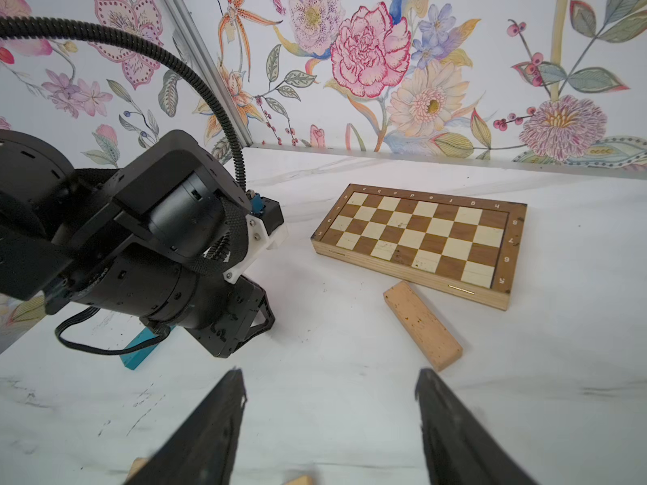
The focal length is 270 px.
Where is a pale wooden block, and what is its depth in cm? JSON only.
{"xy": [440, 347], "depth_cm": 25.3}
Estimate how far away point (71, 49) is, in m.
0.509
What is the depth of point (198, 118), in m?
0.699
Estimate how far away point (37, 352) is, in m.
0.447
